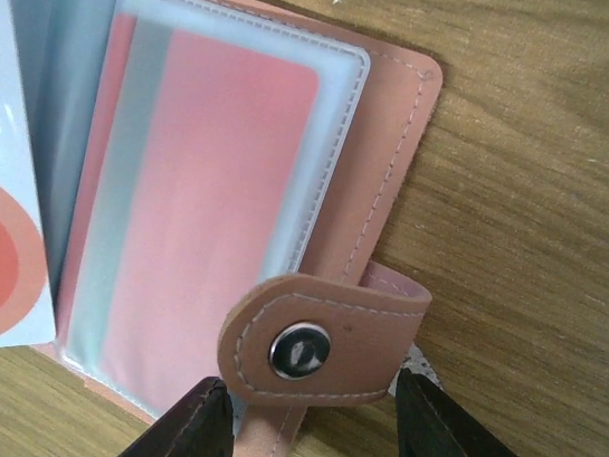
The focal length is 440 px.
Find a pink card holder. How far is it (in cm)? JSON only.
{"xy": [257, 126], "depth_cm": 8.9}
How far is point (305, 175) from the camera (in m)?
0.087
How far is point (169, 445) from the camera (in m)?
0.065
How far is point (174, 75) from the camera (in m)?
0.093
